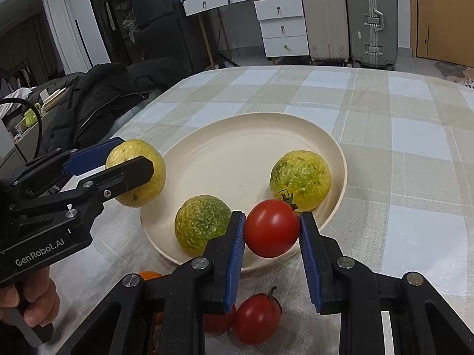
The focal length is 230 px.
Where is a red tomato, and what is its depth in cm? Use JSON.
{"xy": [272, 233], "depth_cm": 9.8}
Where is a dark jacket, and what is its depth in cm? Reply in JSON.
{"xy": [109, 98], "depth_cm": 53.0}
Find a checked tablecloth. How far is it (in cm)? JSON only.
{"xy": [431, 166], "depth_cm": 17.7}
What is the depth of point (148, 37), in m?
1.569
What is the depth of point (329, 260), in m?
0.079
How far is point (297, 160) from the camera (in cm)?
15.1
